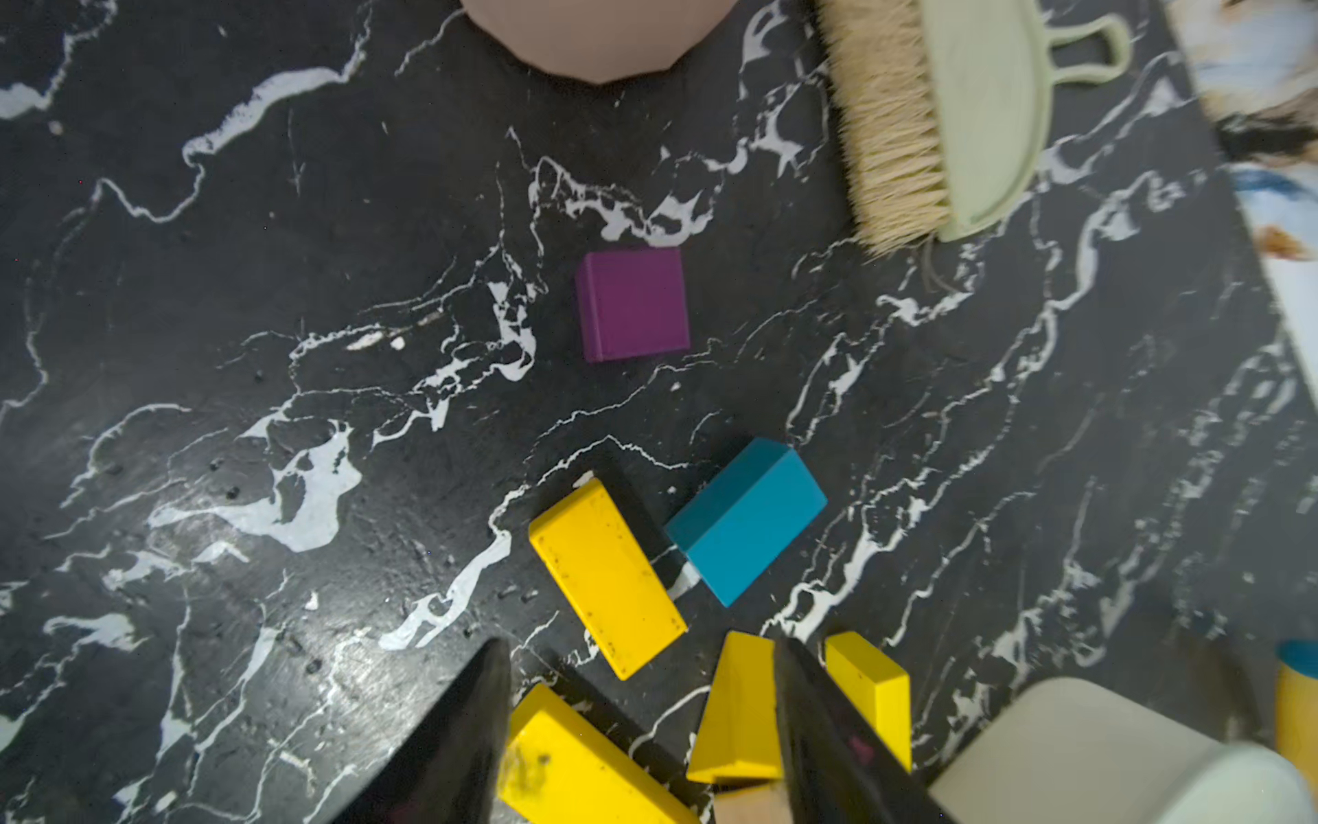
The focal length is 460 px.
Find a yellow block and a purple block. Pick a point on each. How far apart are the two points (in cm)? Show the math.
Yellow block: at (583, 542), depth: about 15.1 cm
Purple block: at (629, 284), depth: about 13.4 cm
Gap across the image: about 7.6 cm
Depth gap = 15.1 - 13.4 = 1.7 cm
Distance = sqrt(gap across the image^2 + depth gap^2) = sqrt(7.6^2 + 1.7^2) = 7.8 cm
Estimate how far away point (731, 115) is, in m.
0.169
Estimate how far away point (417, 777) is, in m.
0.056
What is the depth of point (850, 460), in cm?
19.0
